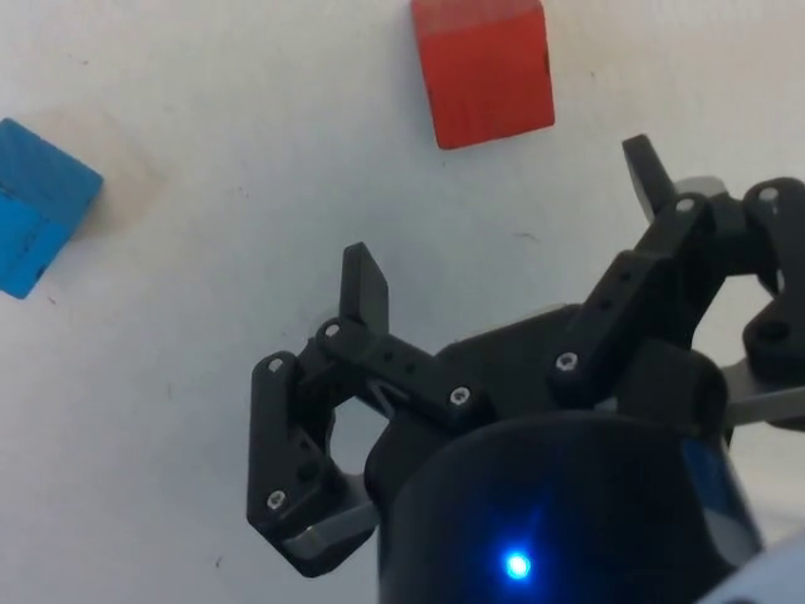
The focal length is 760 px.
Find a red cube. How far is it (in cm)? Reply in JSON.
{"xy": [482, 47], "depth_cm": 29.1}
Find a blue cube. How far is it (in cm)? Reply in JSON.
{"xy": [48, 189], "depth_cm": 34.2}
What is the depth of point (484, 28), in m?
0.287
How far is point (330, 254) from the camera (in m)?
0.408
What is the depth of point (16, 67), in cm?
34.0
